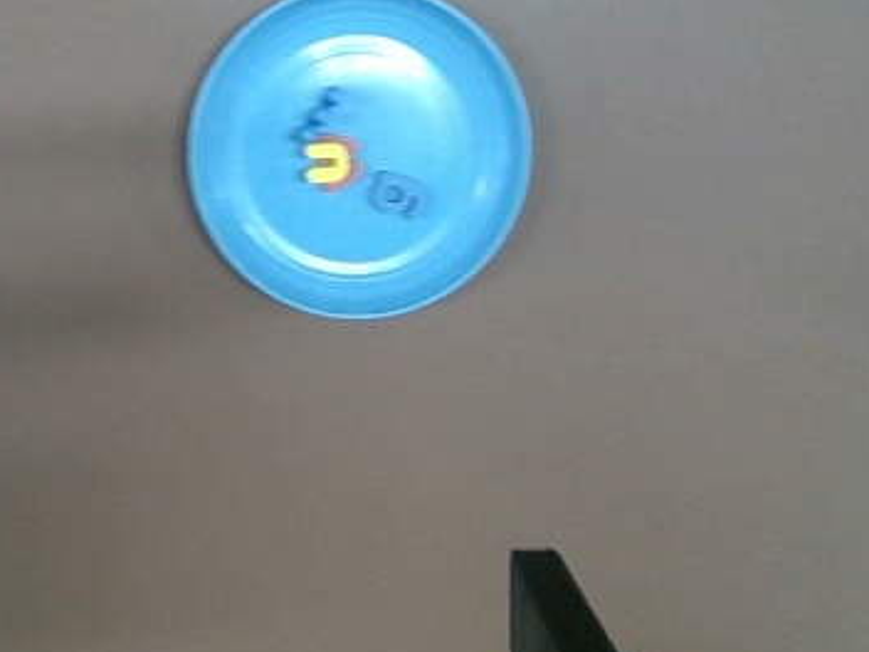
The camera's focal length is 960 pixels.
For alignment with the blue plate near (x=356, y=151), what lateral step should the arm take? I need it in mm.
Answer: Just about 52 mm to the right.
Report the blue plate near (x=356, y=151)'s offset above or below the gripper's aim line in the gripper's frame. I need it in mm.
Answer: It's 52 mm up.
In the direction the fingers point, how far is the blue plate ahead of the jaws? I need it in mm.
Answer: Still 418 mm.
